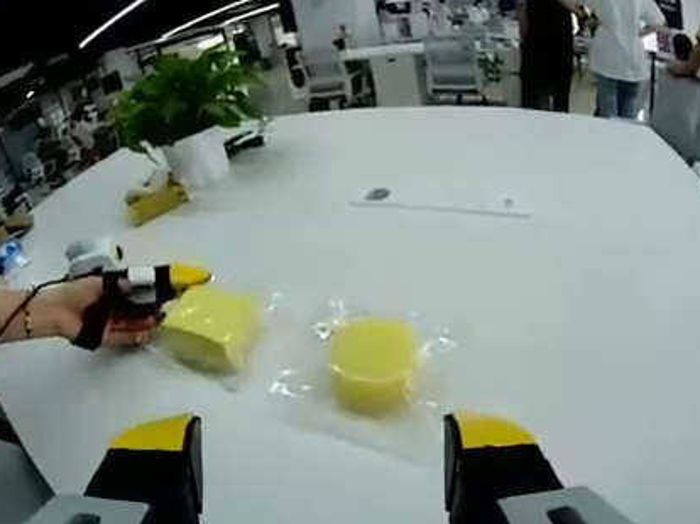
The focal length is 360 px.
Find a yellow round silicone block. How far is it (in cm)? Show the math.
Pixel: (374, 362)
Edges: (328, 365), (416, 365)
Apparent size = 416 - 328 = 88 px
Actual size ≈ 7.1 cm
Depth = focal length * actual size / apparent size = 360 * 7.1 / 88 = 29.0 cm
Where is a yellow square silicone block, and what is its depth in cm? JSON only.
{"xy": [212, 328], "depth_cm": 34.9}
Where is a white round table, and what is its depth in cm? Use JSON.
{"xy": [589, 286], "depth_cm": 31.8}
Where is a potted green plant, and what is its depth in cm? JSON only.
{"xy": [188, 105], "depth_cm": 66.7}
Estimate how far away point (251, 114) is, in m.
0.790
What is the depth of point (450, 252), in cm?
42.3
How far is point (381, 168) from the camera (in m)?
0.666
